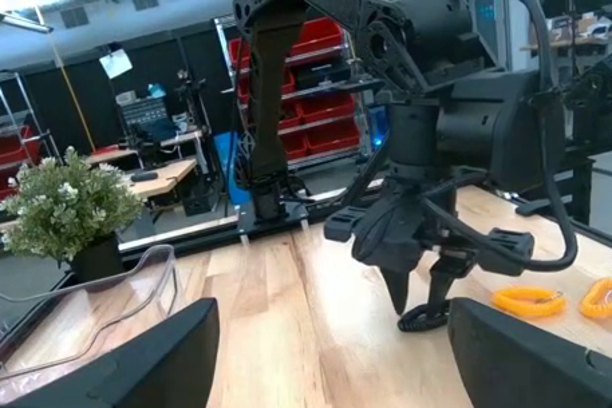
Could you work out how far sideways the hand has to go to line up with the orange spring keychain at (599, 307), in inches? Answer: right by 9.9 inches
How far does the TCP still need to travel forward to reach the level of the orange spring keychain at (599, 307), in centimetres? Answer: 23.7 centimetres
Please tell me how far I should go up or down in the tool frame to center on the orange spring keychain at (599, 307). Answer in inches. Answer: down by 4.8 inches
